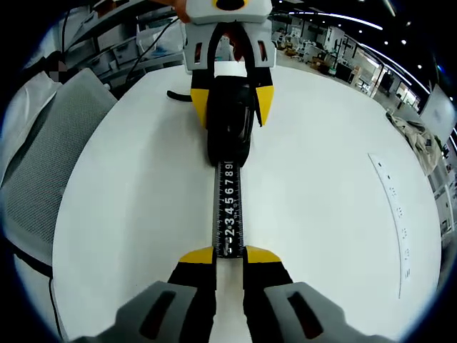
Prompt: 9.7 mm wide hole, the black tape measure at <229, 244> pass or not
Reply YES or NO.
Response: NO

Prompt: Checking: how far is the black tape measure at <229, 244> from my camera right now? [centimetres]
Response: 11.6 cm

